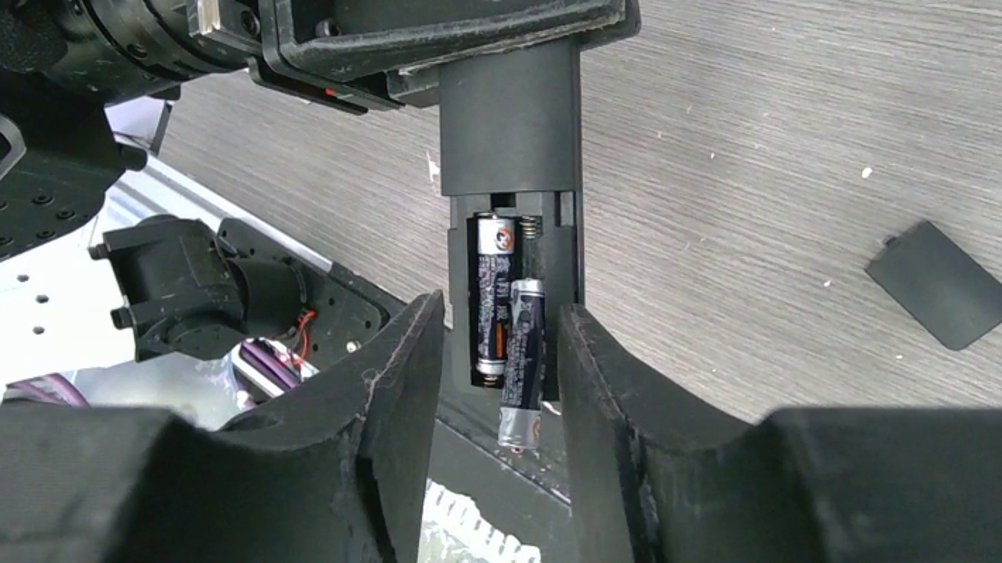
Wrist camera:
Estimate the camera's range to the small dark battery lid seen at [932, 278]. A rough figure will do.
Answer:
30 centimetres
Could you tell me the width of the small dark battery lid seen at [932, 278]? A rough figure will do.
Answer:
4 centimetres
